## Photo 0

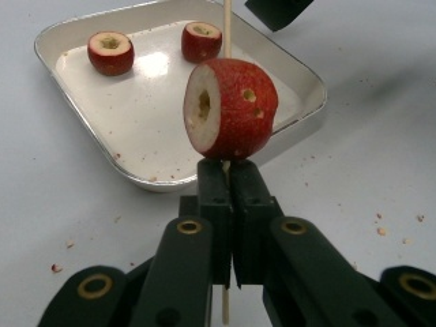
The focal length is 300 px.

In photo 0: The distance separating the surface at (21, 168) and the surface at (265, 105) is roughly 12.7 centimetres.
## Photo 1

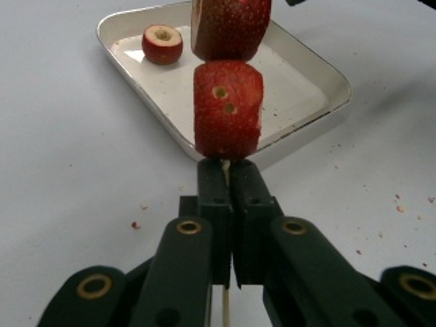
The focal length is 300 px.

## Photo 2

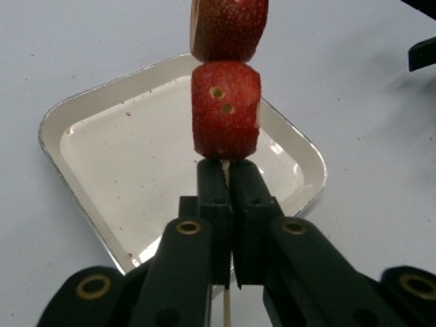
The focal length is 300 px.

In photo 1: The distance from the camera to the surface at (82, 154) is 15.6 centimetres.
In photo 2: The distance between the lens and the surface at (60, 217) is 16.7 centimetres.
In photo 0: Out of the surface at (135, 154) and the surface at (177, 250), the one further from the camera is the surface at (135, 154).
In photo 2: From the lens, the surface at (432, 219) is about 22.5 centimetres away.
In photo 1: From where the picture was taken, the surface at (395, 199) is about 19.6 centimetres away.
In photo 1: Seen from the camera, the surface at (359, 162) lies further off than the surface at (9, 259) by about 9.1 centimetres.
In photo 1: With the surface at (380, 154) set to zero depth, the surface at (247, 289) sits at -9.1 centimetres.
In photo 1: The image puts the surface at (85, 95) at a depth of 18.1 centimetres.
